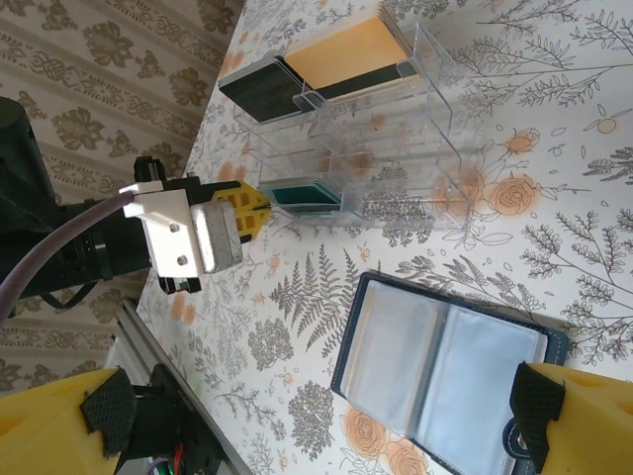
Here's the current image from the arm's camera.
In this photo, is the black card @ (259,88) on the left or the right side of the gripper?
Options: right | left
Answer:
left
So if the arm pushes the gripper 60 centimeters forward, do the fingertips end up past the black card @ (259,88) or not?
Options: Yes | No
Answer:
Yes
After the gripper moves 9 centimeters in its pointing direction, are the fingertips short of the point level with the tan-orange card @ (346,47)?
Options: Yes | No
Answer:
Yes
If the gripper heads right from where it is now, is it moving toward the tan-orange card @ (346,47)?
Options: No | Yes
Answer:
Yes
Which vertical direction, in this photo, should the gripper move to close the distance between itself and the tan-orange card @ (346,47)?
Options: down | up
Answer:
up
